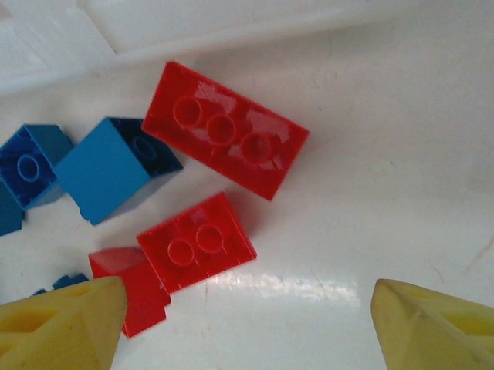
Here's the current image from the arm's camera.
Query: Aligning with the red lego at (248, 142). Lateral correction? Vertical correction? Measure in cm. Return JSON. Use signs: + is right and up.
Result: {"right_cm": -0.1, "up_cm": 3.3}
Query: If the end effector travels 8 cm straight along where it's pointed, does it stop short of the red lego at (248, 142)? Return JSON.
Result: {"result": false}
